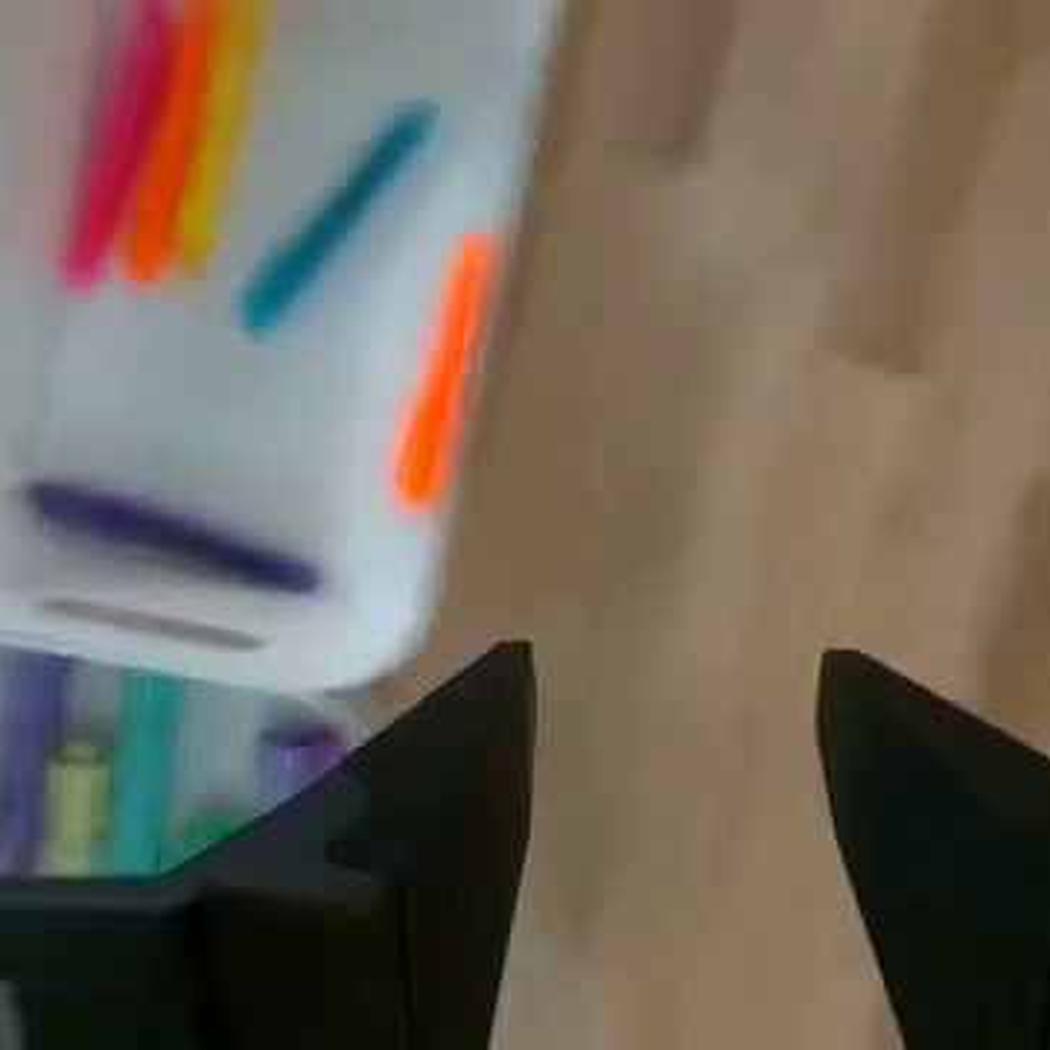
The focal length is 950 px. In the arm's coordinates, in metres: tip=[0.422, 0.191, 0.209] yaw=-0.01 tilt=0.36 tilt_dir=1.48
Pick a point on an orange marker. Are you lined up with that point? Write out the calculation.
Orange marker: pixel (433, 433)
Spot straight below the gripper: (625, 600)
Gap right in the image ≈ -0.059 m
Gap up in the image ≈ 0.051 m
Image right, in the arm's axes = (cos(yaw), sin(yaw)) = (cos(-0.01), sin(-0.01)) = (1.000, -0.010)
Image up, in the arm's axes = (-sin(yaw), cos(yaw)) = (0.010, 1.000)
Move = gap right × image right + gap up × image up = -0.059 × (1.000, -0.010) + 0.051 × (0.010, 1.000) = (-0.058, 0.052) m
Target = tip + move = (0.422, 0.191) + (-0.058, 0.052) = (0.364, 0.243) m
Distance to move = √((-0.058)² + 0.052²) = 0.078 m
Lined up (within 0.02 m)? 0.078 ≥ 0.02, so no
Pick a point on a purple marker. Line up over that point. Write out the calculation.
Purple marker: pixel (83, 508)
Spot straight below the gripper: (625, 600)
Gap right in the image ≈ -0.158 m
Gap up in the image ≈ 0.027 m
Image right, in the arm's axes = (cos(yaw), sin(yaw)) = (cos(-0.01), sin(-0.01)) = (1.000, -0.010)
Image up, in the arm's axes = (-sin(yaw), cos(yaw)) = (0.010, 1.000)
Move = gap right × image right + gap up × image up = -0.158 × (1.000, -0.010) + 0.027 × (0.010, 1.000) = (-0.158, 0.029) m
Target = tip + move = (0.422, 0.191) + (-0.158, 0.029) = (0.264, 0.220) m
Distance to move = √((-0.158)² + 0.029²) = 0.161 m
Lined up before the move (within 0.02 m)? 0.161 ≥ 0.02, so no
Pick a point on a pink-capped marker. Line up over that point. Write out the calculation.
Pink-capped marker: pixel (132, 106)
Spot straight below the gripper: (625, 600)
Gap right in the image ≈ -0.141 m
Gap up in the image ≈ 0.143 m
Image right, in the arm's axes = (cos(yaw), sin(yaw)) = (cos(-0.01), sin(-0.01)) = (1.000, -0.010)
Image up, in the arm's axes = (-sin(yaw), cos(yaw)) = (0.010, 1.000)
Move = gap right × image right + gap up × image up = -0.141 × (1.000, -0.010) + 0.143 × (0.010, 1.000) = (-0.140, 0.144) m
Target = tip + move = (0.422, 0.191) + (-0.140, 0.144) = (0.282, 0.335) m
Distance to move = √((-0.140)² + 0.144²) = 0.201 m
Lined up before the move (within 0.02 m)? 0.201 ≥ 0.02, so no
